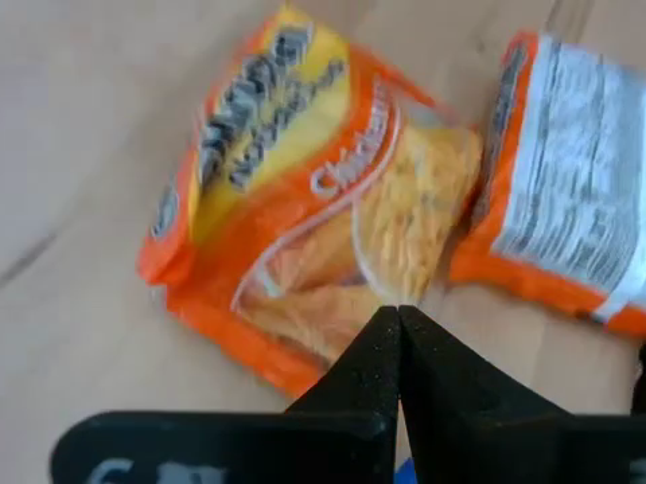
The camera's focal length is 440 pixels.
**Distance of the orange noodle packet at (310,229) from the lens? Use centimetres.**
approx. 14.3 cm

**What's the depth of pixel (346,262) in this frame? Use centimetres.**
approx. 14.4 cm

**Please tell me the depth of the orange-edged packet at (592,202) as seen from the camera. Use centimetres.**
approx. 17.4 cm

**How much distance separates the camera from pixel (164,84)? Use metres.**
approx. 0.196 m

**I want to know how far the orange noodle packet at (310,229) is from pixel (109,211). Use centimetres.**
approx. 8.1 cm

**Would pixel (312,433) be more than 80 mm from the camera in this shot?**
no

